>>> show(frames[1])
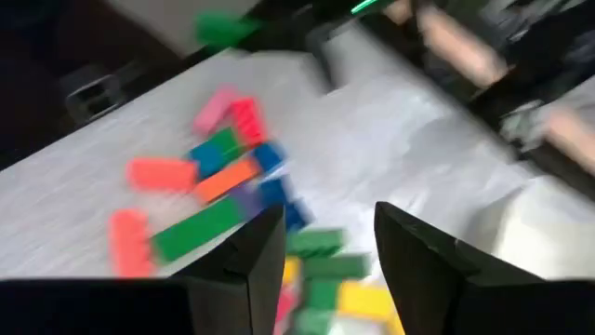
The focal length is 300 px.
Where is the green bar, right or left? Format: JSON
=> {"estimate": "left"}
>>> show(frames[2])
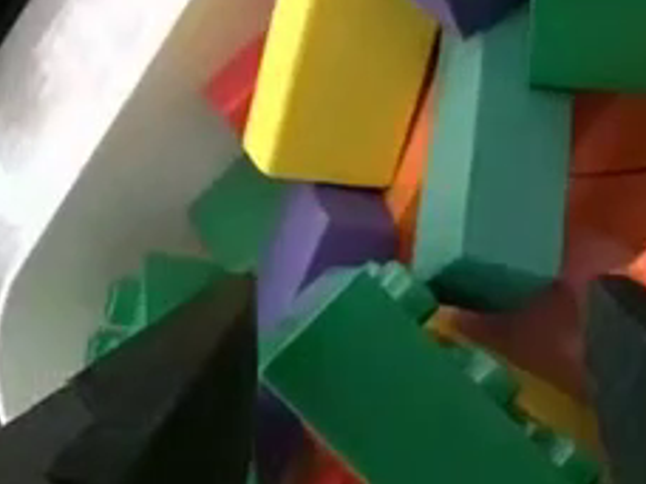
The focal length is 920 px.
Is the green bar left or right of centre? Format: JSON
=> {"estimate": "right"}
